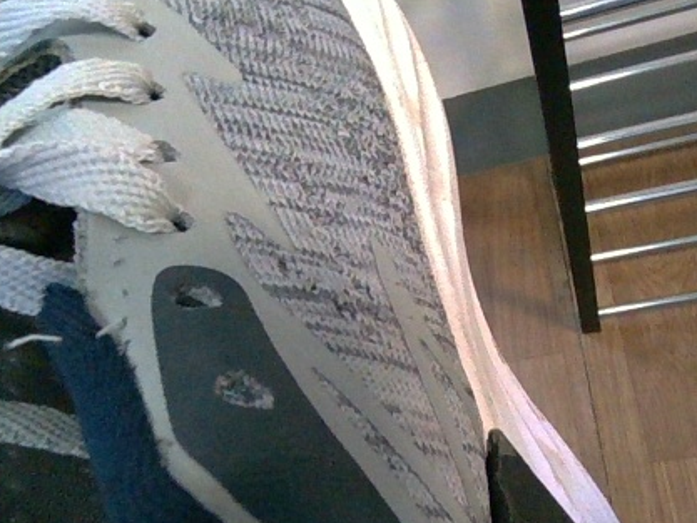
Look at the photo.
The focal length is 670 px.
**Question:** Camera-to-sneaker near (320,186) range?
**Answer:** It's about 9.0 cm away.

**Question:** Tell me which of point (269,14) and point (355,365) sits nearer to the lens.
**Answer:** I'd say point (355,365).

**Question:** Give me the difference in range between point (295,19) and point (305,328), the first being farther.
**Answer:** The gap is 3.2 cm.

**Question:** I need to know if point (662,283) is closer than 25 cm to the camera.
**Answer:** no

